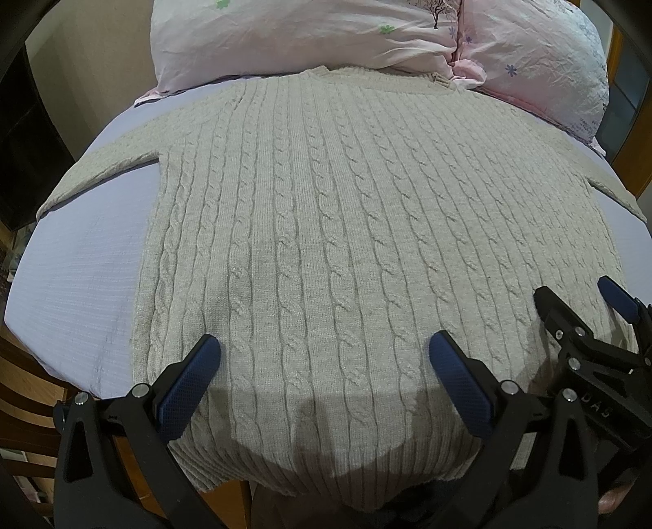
[request] Are the camera and the spot at (463,308) more than 200 millimetres apart? Write 1 for yes and 0 for no.
[reply] 0
[request] Tell me how far into the scene the spot at (235,345) sits, measured from the camera. I need it in millimetres.
[reply] Looking through the camera, the spot at (235,345) is about 104 millimetres away.
[request] Which sits in front relative to the camera, the spot at (192,88) or the spot at (319,326)?
[reply] Of the spot at (192,88) and the spot at (319,326), the lower depth value goes to the spot at (319,326).
[request] Please tell me the depth of the spot at (256,247) as seen from the camera. I need it in millimetres.
[reply] The camera is separated from the spot at (256,247) by 126 millimetres.
[request] Estimate the distance from the camera to the spot at (283,99). I need it in millimetres.
[reply] From where the picture was taken, the spot at (283,99) is about 212 millimetres away.
